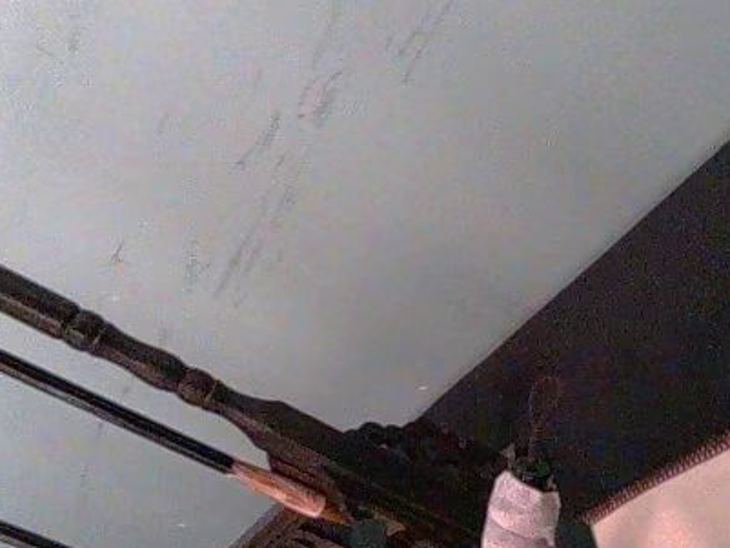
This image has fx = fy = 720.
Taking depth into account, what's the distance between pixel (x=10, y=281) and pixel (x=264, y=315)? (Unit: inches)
around 9.0in
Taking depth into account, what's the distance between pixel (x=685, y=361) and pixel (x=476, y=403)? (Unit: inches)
around 6.6in
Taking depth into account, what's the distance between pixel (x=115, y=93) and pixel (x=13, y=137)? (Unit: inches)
around 2.7in
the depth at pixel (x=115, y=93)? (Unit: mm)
around 376mm
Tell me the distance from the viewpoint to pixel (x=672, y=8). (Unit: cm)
around 30.6cm
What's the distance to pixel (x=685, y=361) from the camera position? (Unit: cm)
around 28.0cm
